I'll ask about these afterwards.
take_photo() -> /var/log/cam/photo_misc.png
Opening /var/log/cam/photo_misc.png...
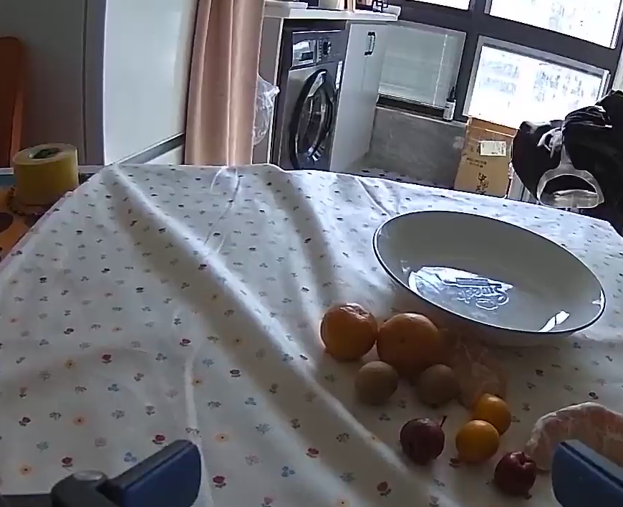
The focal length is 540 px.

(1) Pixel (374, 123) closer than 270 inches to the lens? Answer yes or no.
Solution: yes
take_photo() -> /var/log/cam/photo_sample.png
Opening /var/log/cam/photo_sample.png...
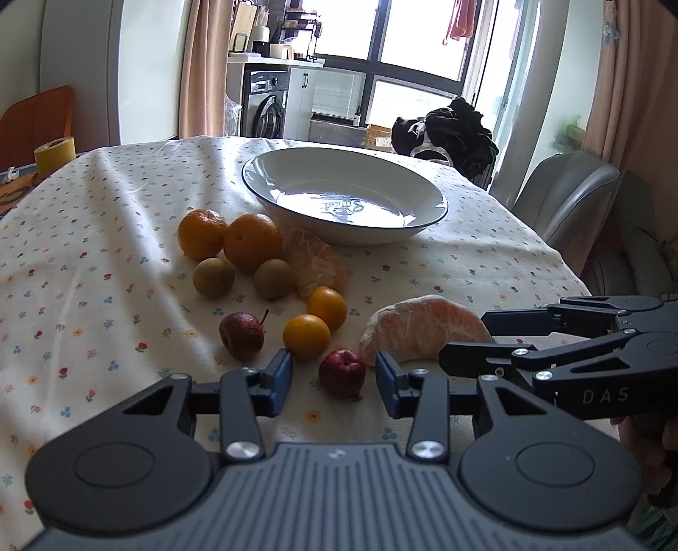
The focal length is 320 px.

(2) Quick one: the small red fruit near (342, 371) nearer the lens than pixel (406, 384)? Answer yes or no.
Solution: no
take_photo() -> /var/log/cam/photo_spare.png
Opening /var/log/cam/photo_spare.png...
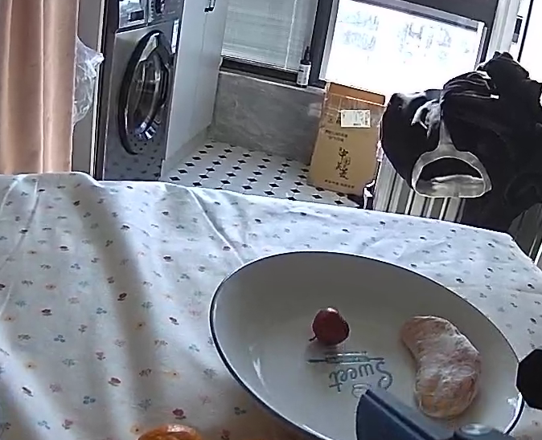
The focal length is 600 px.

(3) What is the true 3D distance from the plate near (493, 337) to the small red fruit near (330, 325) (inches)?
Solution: 4.7
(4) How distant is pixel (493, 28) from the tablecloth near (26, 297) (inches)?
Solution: 109.3
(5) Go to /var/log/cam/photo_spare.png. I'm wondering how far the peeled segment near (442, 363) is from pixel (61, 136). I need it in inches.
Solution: 47.6
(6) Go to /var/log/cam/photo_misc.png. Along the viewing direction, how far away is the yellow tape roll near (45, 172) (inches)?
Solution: 21.6
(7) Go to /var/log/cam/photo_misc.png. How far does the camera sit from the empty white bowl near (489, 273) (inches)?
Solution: 19.3
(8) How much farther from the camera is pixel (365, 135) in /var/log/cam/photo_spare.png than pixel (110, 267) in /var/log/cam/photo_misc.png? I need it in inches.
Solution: 84.6
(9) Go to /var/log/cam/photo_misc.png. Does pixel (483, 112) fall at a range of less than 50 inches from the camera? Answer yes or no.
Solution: no
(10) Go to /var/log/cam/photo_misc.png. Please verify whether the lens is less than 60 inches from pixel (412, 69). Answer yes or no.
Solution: no
